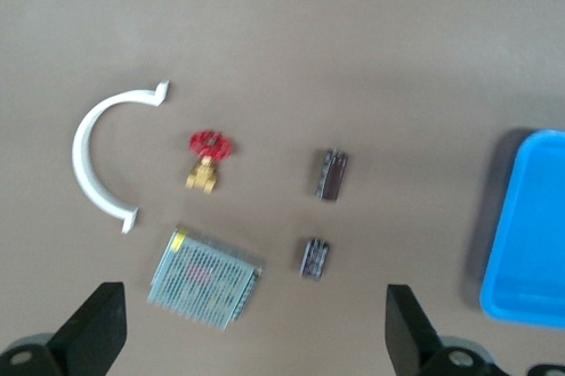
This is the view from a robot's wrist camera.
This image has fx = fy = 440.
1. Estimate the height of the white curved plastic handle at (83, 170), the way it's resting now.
0.7 inches
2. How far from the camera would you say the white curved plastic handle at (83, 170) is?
22.1 inches
